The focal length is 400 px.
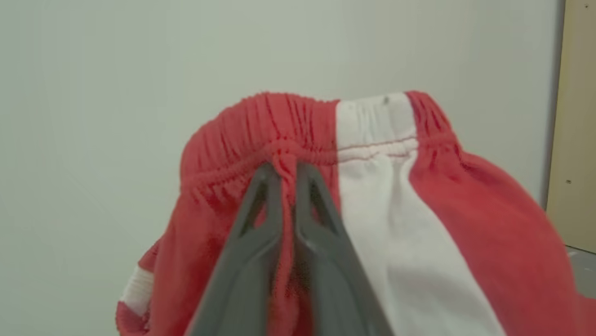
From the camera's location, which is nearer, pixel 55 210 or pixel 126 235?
pixel 55 210

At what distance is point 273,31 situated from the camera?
476mm

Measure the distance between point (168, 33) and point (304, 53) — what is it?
0.170 m

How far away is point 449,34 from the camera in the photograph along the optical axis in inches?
25.22

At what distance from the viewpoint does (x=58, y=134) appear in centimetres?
37.0

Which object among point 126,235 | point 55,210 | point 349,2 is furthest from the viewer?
point 349,2

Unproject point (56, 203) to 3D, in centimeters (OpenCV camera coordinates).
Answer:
(-24.1, 3.6, 37.7)

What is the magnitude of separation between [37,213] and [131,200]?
9.4 centimetres

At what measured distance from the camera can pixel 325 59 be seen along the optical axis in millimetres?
520

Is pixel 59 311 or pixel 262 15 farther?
pixel 262 15

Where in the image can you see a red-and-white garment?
(451,246)

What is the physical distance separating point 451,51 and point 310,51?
0.902 feet

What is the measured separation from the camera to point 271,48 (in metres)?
0.478

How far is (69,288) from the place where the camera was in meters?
0.395

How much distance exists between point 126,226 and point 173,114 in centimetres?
13.8

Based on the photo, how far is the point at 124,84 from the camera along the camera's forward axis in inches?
16.00

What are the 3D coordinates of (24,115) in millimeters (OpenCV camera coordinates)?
(-255, -49, 348)

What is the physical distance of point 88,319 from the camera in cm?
41.4
